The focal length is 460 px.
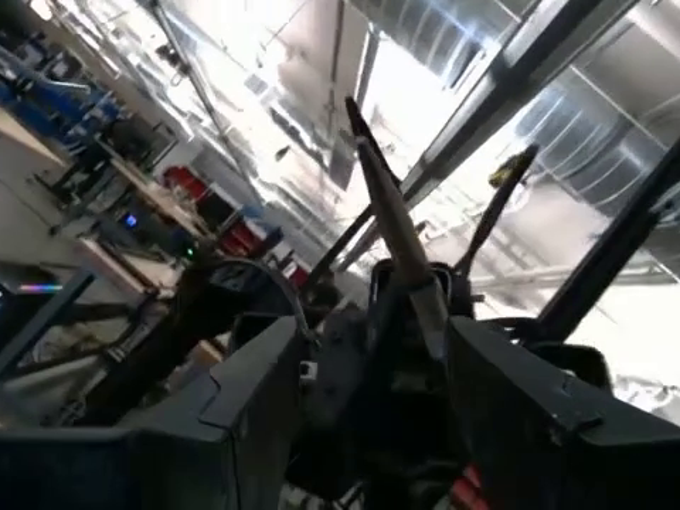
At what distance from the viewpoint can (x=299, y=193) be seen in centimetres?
528.9

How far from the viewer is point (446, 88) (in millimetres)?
2673

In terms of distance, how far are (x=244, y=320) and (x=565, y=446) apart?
19.8 cm

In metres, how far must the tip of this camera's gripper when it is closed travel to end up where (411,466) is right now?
0.11

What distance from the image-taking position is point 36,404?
2028 millimetres

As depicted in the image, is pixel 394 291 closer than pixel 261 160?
Yes

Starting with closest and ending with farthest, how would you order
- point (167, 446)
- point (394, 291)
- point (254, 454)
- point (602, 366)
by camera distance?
point (167, 446) < point (254, 454) < point (394, 291) < point (602, 366)

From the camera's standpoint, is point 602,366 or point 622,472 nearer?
point 622,472

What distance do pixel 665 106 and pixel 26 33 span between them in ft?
14.71

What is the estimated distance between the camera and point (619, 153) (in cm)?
234.1

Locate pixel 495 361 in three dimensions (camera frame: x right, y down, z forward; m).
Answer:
(0.027, 0.019, 0.080)

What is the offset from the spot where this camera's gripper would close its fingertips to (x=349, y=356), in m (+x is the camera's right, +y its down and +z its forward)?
(-0.006, 0.021, 0.078)

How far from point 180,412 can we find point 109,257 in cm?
199.3

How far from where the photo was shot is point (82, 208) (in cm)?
485.0

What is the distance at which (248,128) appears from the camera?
528.2 centimetres

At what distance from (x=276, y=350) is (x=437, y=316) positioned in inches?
3.07

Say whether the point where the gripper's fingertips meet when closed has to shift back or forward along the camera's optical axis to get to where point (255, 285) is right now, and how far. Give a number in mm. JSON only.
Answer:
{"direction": "forward", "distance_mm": 355}

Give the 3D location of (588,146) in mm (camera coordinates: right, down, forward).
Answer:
(1305, -570, 2411)

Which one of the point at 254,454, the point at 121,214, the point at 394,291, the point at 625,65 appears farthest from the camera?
the point at 121,214

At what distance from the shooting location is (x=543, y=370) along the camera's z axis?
0.08 metres

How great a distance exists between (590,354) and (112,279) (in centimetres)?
182.5

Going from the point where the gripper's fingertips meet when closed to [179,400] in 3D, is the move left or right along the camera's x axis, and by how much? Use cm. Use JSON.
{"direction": "left", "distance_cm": 3.2}

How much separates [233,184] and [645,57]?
4.20 metres

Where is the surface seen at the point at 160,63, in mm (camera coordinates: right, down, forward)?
(-2053, -2197, 5227)

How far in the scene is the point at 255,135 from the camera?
5.28 metres

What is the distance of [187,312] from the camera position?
1.641ft

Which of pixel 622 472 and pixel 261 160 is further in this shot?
pixel 261 160
